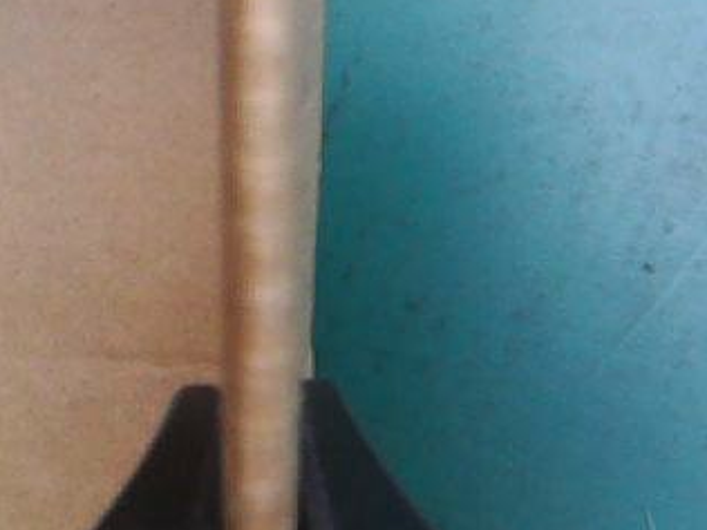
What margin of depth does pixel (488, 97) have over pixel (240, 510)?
165mm farther.

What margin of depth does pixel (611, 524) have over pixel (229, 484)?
153mm farther.

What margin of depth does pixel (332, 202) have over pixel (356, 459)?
163mm farther.

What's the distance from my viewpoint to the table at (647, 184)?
250mm or so.

